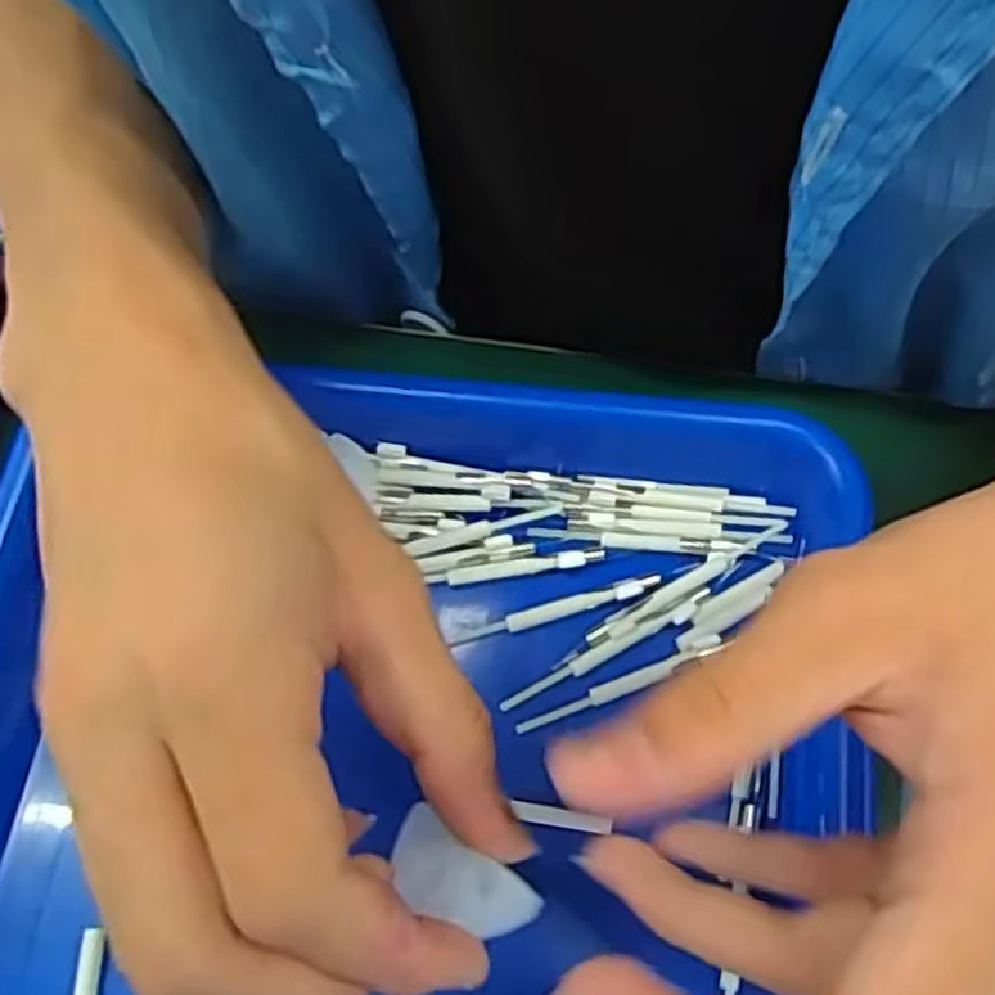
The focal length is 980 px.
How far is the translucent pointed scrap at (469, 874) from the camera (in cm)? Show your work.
Endpoints: (403, 819), (535, 920)
True span ≈ 3.5 cm
Span in pixels = √((535 − 403)² + (920 − 819)²) = 166 px
Depth = focal length × true span ÷ span in pixels = 980 × 3.5 ÷ 166 = 20.7 cm
